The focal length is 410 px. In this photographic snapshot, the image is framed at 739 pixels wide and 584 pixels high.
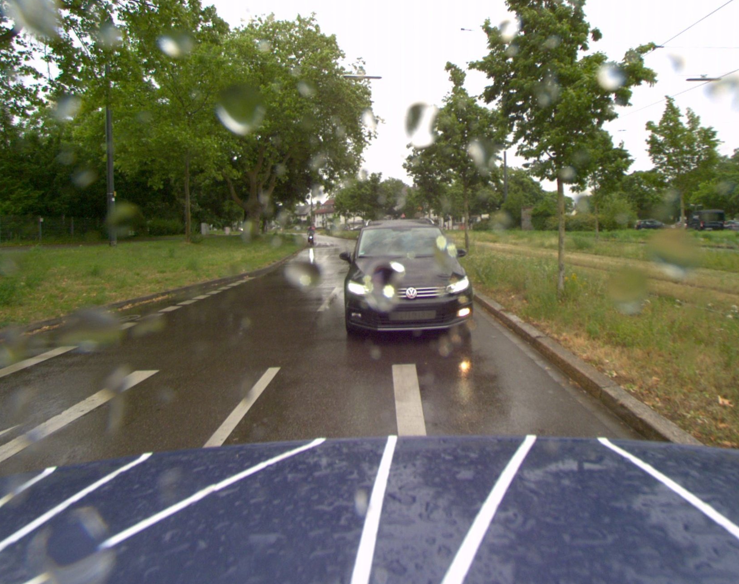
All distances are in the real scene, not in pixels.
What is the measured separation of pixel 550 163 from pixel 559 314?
2.53 meters

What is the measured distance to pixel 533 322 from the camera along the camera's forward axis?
19.4 ft

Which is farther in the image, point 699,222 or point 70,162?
point 699,222

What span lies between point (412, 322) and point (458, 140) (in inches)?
374

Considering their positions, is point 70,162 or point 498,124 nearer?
point 498,124

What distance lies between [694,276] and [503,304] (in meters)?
7.53

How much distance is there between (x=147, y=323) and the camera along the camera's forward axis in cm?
798

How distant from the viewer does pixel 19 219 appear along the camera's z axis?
21.2 meters

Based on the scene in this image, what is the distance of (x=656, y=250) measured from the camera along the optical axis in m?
17.0

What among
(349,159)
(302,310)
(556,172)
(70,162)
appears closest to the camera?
(556,172)

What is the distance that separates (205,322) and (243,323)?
2.81ft

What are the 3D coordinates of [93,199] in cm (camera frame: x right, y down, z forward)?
(-1666, -570, 2540)

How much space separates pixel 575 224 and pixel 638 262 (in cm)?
2934

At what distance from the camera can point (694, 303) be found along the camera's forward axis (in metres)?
7.56

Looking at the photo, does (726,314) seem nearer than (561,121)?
No

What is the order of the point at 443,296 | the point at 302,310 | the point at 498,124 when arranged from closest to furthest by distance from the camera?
1. the point at 443,296
2. the point at 498,124
3. the point at 302,310

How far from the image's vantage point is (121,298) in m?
9.74

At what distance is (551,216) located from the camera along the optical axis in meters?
46.8

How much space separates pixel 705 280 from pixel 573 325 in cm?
716

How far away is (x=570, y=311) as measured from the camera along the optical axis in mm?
6446

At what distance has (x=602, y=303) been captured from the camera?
6450mm

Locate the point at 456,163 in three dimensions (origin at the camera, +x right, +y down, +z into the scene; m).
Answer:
(2.90, -4.23, 12.86)

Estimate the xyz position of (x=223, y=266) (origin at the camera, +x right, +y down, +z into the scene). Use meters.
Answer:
(-5.29, -1.01, 15.47)
